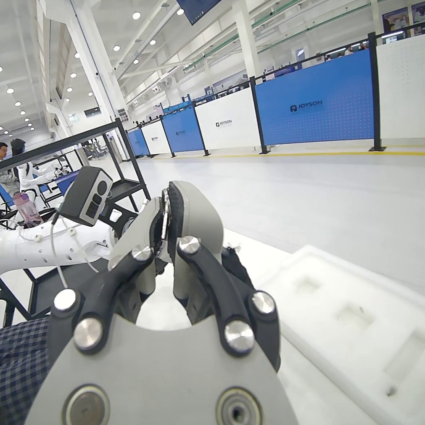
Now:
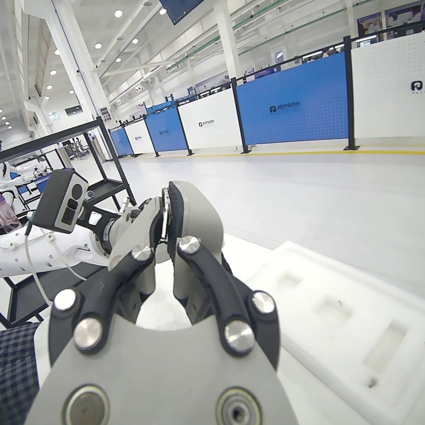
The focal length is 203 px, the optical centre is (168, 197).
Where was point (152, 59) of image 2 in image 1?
[169, 60]
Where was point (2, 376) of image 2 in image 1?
[22, 365]
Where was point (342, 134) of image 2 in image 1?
[367, 134]
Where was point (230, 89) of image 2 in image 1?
[248, 88]
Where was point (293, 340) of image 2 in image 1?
[311, 346]
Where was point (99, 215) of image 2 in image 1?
[120, 213]
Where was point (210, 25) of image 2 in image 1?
[228, 23]
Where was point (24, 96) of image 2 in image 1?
[45, 98]
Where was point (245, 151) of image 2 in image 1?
[263, 151]
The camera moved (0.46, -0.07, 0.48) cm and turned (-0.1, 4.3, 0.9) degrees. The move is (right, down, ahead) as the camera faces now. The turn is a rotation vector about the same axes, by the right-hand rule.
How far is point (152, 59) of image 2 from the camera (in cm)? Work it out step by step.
Match in image 1: (169, 60)
Lens distortion: small
Without the rotation = (169, 60) rotated by (0.1, -4.3, -0.9) degrees = (152, 59)
Parallax in x = 152 - 152 = 0 px, too small to triangulate
Estimated depth ≈ 600.5 cm
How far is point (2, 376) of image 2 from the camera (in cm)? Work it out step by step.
Match in image 1: (22, 365)
Lens distortion: too large to triangulate
Estimated depth ≈ 46.2 cm
